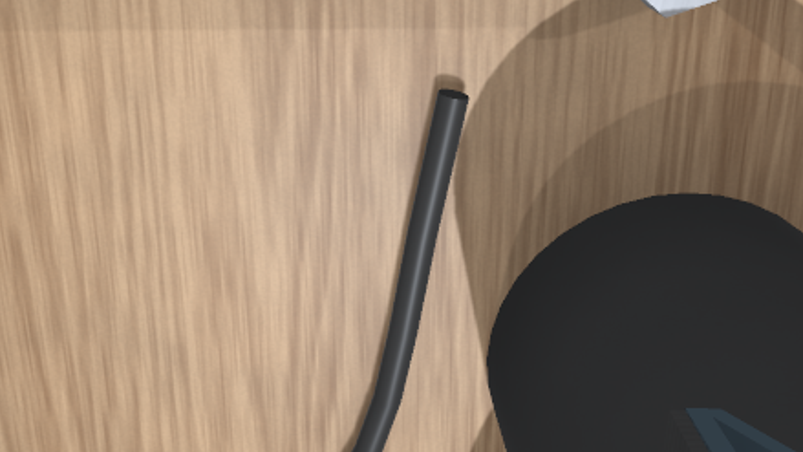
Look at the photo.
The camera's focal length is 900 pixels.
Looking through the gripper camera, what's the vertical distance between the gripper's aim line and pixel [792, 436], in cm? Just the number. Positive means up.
-1.5
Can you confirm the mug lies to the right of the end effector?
yes
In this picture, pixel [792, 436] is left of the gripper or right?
right
